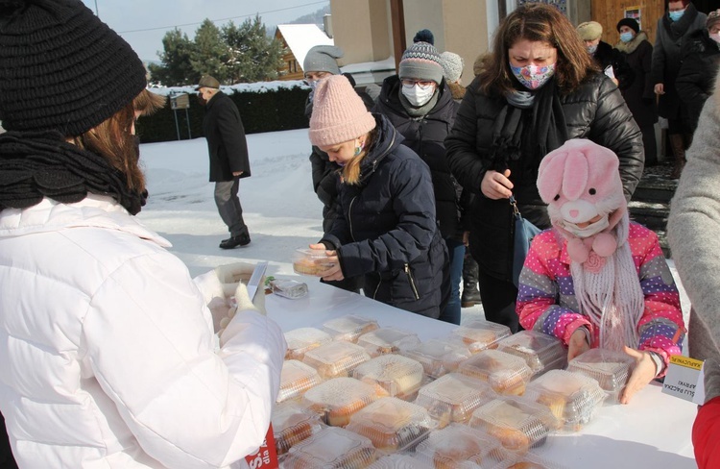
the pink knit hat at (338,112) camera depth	2.76 m.
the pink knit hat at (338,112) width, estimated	0.20 m.
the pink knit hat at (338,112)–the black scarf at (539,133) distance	0.61 m.
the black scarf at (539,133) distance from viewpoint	2.81 m.
